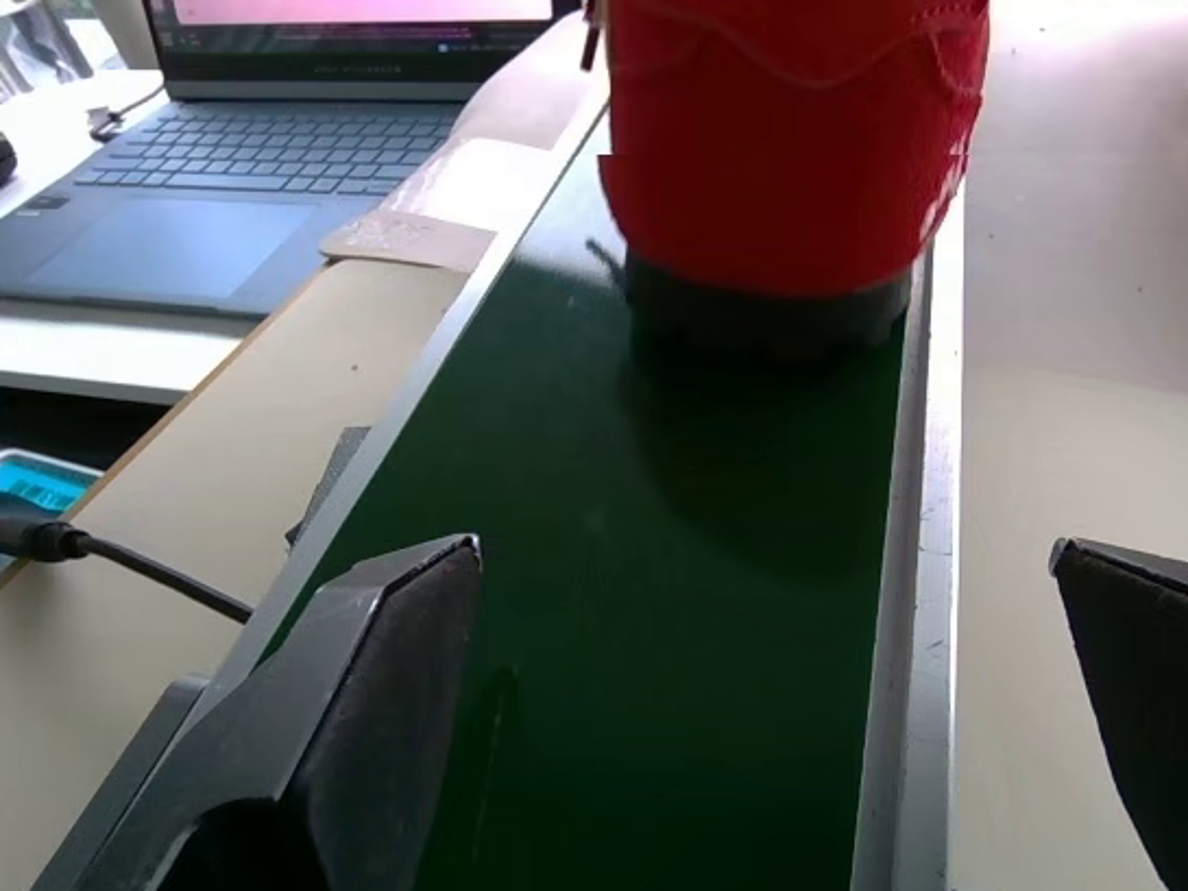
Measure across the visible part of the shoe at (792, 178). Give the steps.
Actual size: about 6.9 cm
Opposite edges: (602, 178), (960, 178)
Apparent size = 960 - 602 = 358 px
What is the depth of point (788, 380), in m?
0.163
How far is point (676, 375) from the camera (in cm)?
16.6
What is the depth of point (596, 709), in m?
0.116
